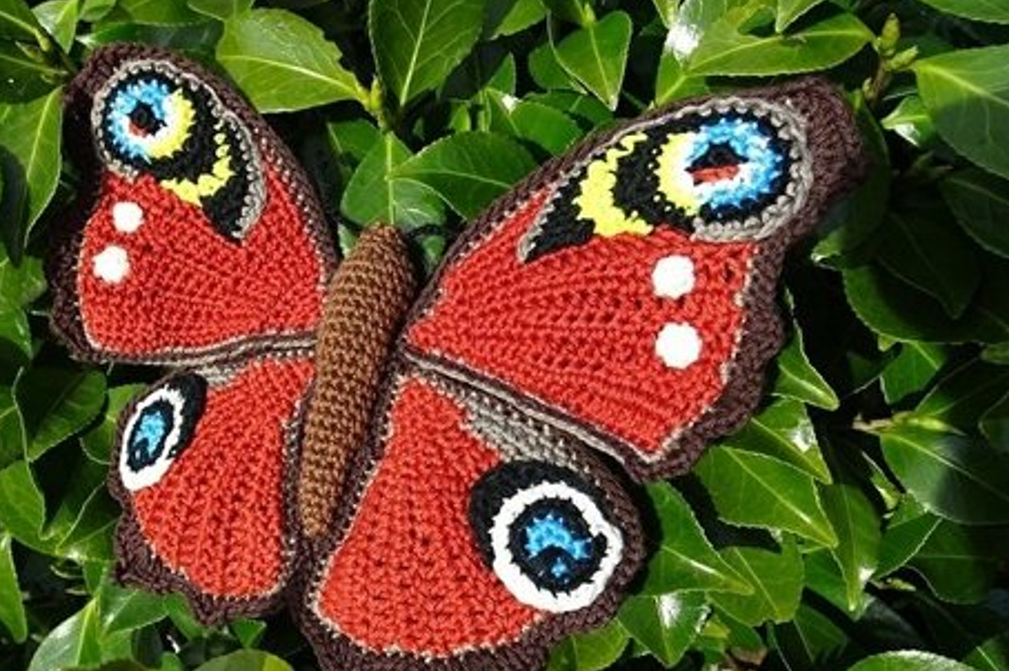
Q: Is the rust red wing at (641, 274) small enough across to fit a 16 centimeters opening? (yes/no)
A: Yes.
Q: Can you estimate how long the rust red wing at (641, 274) is, in cm? Digits only.
A: 14.2
Q: How far away does the rust red wing at (641, 274) sit from the point where this was shot, in cm? Digits only.
A: 53.1
